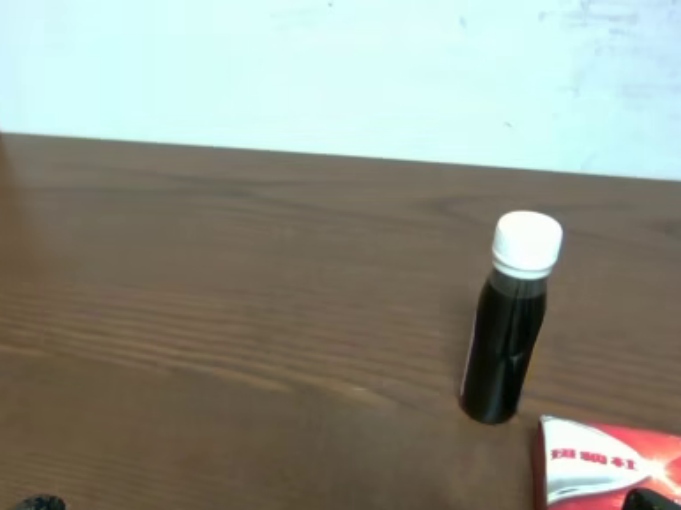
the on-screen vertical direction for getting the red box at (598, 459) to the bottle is up
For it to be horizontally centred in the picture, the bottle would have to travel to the left.
